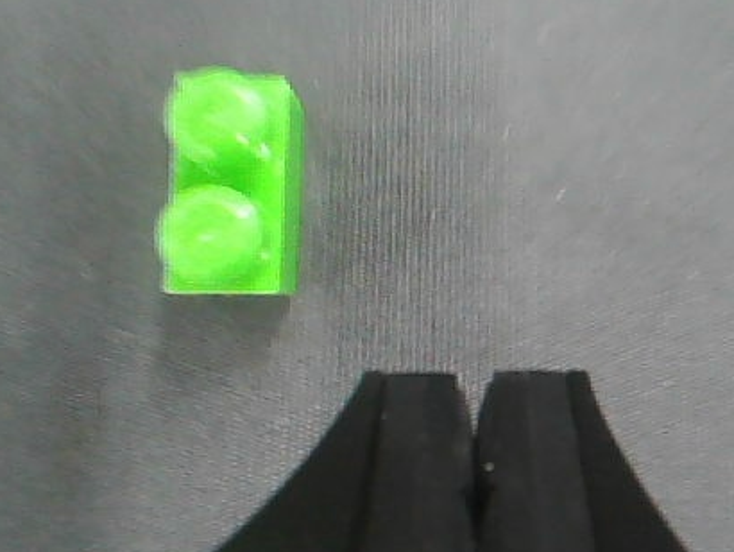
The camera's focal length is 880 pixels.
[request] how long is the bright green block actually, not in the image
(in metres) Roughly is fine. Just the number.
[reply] 0.06
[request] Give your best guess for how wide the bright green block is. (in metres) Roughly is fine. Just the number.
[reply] 0.04
